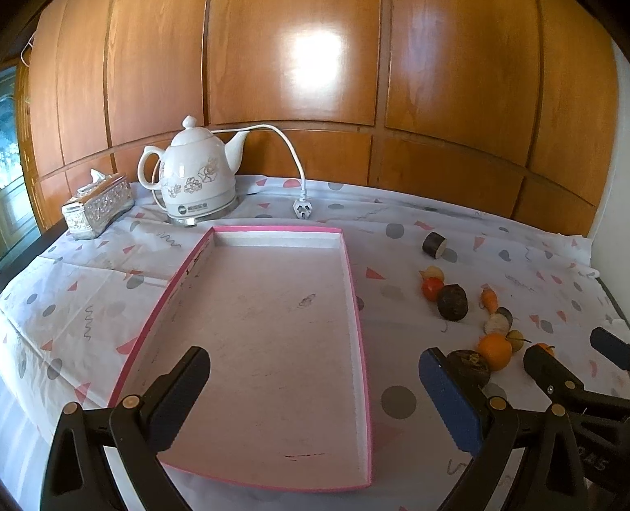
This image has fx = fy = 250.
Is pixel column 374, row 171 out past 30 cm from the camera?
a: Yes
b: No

a

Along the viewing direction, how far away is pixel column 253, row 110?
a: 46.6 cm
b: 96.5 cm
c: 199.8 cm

a

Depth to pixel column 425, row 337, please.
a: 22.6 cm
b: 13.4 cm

a

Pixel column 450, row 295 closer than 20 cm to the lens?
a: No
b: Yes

a

